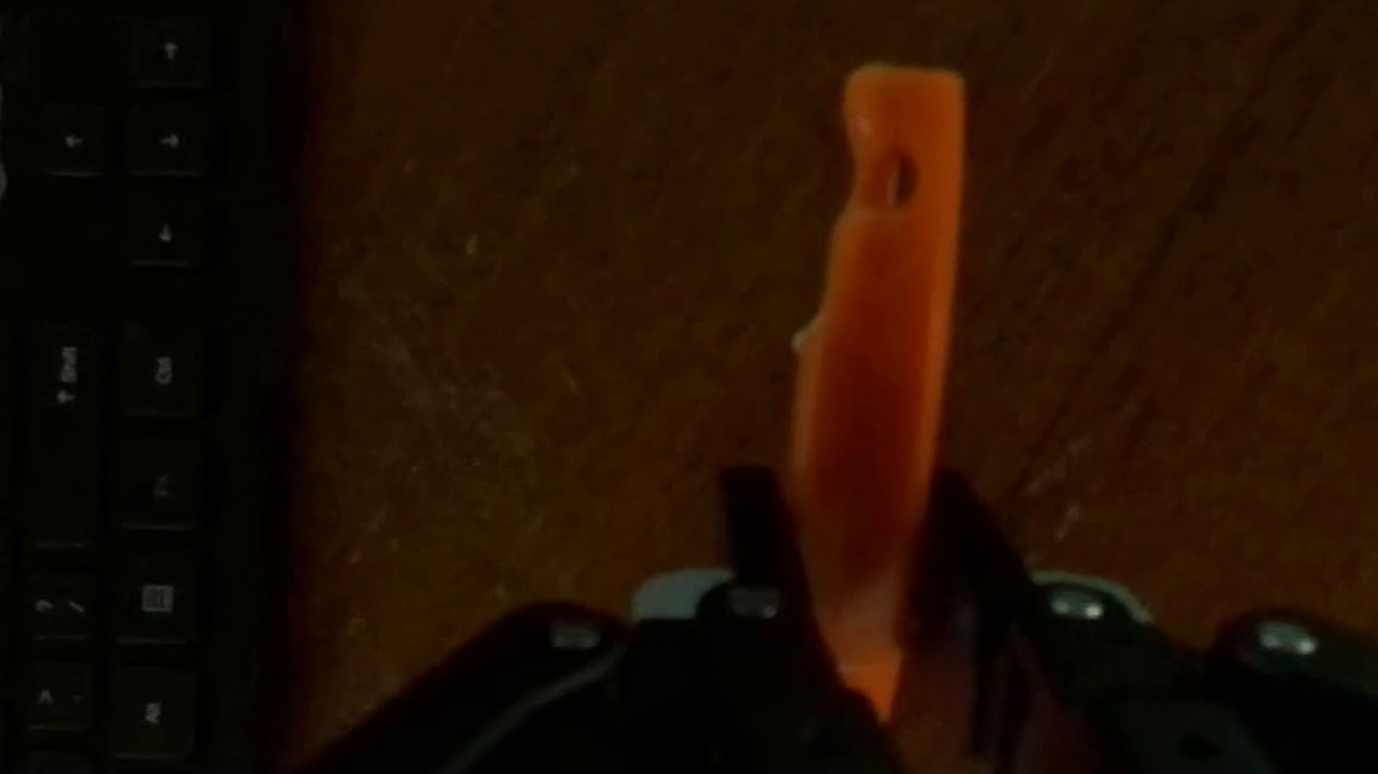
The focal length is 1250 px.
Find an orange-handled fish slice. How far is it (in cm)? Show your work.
Position in the image: (876, 335)
Opposite edges: (799, 380), (941, 397)
Size in pixels = √((941 - 799)² + (397 - 380)²) = 143 px
Actual size ≈ 1.8 cm
Depth = focal length × actual size / size in pixels = 1250 × 1.8 / 143 = 15.7 cm
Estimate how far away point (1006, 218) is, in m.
0.26
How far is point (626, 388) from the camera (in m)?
0.27
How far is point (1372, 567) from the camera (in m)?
0.25
